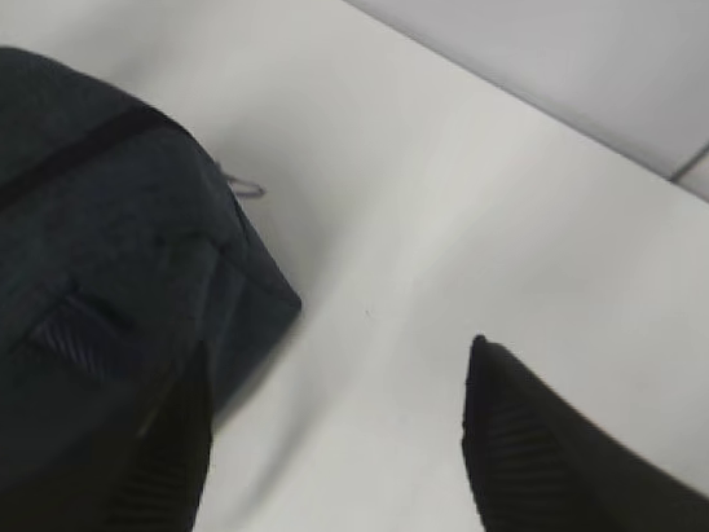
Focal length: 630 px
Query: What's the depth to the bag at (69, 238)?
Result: approximately 20.7 cm
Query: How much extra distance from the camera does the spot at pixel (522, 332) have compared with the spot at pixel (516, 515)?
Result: approximately 26.2 cm
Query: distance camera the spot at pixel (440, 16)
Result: approximately 40.5 cm
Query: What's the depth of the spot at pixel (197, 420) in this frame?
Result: approximately 10.9 cm
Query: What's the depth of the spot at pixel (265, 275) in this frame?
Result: approximately 32.4 cm
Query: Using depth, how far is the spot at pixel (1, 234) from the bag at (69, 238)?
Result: approximately 1.9 cm
